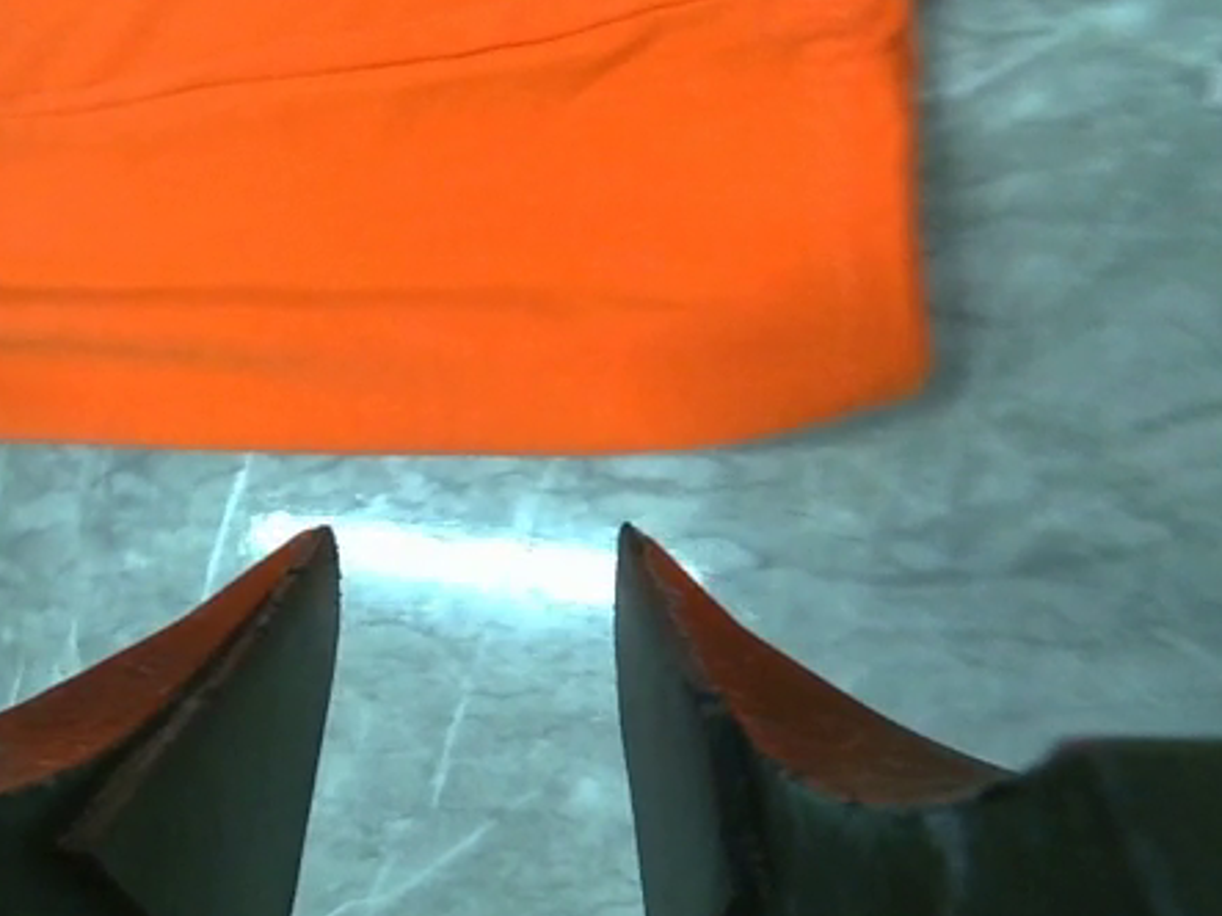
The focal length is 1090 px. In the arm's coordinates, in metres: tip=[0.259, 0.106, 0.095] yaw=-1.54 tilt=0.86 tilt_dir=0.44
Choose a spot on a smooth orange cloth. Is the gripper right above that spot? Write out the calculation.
Smooth orange cloth: at (368, 108)
Spot straight below the gripper: (662, 470)
Gap right in the image ≈ -0.067 m
Gap up in the image ≈ 0.078 m
Image right, in the arm's axes = (cos(yaw), sin(yaw)) = (cos(-1.54), sin(-1.54)) = (0.031, -1.000)
Image up, in the arm's axes = (-sin(yaw), cos(yaw)) = (1.000, 0.031)
Move = gap right × image right + gap up × image up = -0.067 × (0.031, -1.000) + 0.078 × (1.000, 0.031) = (0.076, 0.069) m
Goal = tip + move = (0.259, 0.106) + (0.076, 0.069) = (0.335, 0.175) m
Length of the move = √(0.076² + 0.069²) = 0.103 m
Lined up (within 0.02 m)? 0.103 ≥ 0.02, so no
